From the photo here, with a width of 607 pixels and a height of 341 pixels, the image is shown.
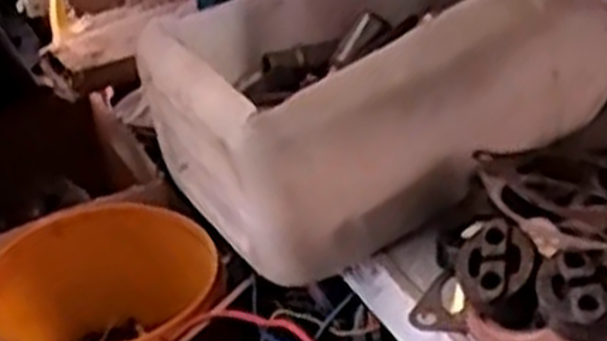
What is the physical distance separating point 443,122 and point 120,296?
618 millimetres

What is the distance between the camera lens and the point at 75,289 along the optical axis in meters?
1.193

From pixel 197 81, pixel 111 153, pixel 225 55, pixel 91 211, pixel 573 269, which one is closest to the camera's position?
pixel 573 269

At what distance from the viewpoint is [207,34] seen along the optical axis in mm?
847

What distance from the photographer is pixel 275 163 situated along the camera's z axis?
2.242 feet

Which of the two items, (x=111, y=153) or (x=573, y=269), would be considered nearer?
(x=573, y=269)

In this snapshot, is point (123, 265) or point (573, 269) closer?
point (573, 269)

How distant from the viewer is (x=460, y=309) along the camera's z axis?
0.701 metres

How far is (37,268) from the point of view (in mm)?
1148

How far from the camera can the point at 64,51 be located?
1278mm

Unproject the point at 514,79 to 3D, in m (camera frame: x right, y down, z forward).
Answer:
(0.144, -0.062, 0.743)

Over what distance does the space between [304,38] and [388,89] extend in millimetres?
232

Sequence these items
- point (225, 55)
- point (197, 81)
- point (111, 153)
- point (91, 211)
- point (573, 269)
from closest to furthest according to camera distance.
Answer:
point (573, 269)
point (197, 81)
point (225, 55)
point (91, 211)
point (111, 153)

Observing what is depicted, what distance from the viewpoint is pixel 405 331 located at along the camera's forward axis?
2.323ft

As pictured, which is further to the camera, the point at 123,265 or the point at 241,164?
the point at 123,265

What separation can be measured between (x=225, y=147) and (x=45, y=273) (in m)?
0.531

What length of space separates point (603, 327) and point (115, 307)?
0.723 m

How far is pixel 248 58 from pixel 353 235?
223 mm

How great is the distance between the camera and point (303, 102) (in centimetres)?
69.0

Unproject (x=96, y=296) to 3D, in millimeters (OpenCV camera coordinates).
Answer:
(-236, 144, 1214)

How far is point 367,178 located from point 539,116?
0.149 metres

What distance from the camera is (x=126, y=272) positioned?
1.221m

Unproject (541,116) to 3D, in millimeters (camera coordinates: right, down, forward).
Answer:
(171, -39, 782)
